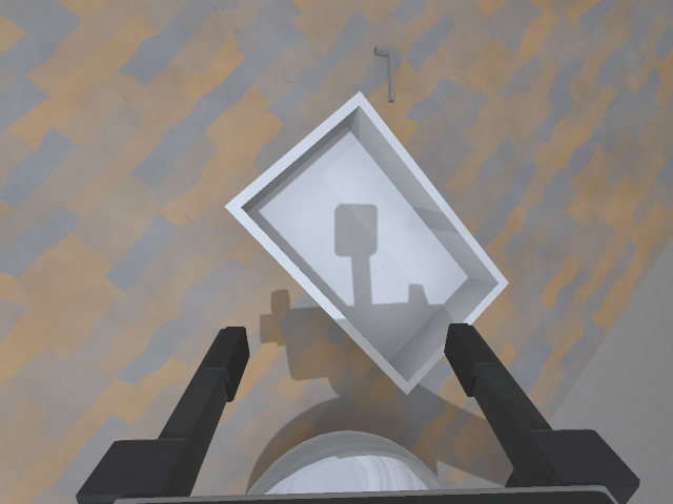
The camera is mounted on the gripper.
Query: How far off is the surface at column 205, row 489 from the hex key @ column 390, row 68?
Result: 382 millimeters
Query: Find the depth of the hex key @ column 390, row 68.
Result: 231 millimeters
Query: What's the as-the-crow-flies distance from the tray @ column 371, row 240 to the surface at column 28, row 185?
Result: 250 millimeters
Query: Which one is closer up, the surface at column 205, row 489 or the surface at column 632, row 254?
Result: the surface at column 205, row 489
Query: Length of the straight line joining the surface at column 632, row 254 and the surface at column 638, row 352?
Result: 1736 millimeters
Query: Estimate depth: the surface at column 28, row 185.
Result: 184 millimeters
